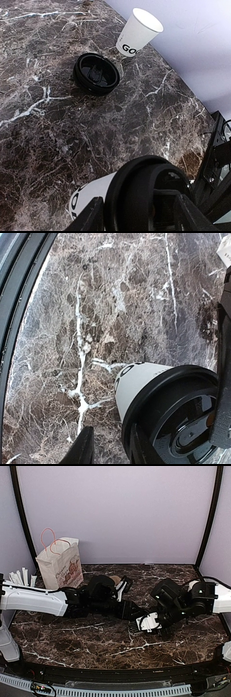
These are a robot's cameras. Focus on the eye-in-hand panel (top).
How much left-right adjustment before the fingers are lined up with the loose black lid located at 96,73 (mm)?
Just about 80 mm to the left.
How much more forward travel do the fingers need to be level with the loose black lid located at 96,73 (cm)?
It's 25.2 cm.
